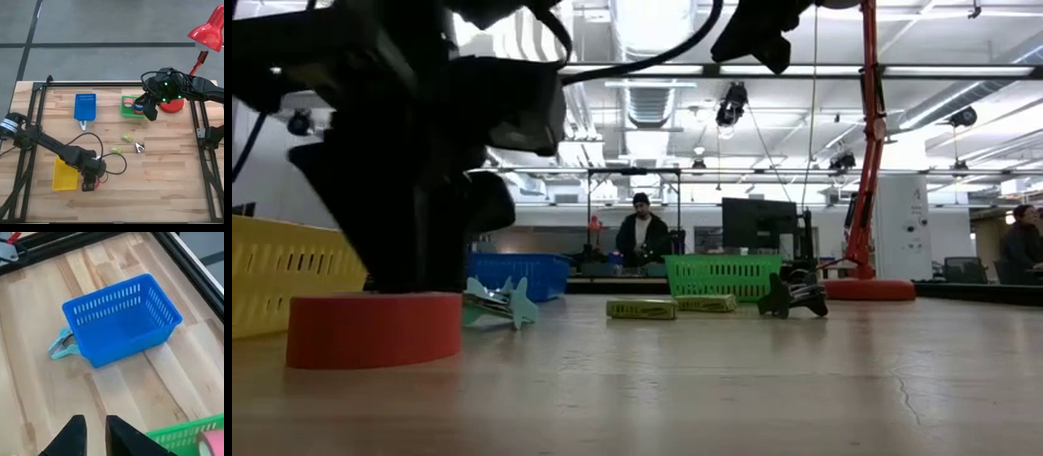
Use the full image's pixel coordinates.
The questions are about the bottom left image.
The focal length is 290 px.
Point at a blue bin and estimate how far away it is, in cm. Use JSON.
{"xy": [122, 317], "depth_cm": 50.2}
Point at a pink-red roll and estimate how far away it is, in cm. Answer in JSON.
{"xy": [220, 452], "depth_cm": 31.3}
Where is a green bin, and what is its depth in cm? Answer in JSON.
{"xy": [181, 439], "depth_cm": 35.4}
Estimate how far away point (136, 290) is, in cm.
48.7
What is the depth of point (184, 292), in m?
0.511
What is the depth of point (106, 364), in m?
0.463
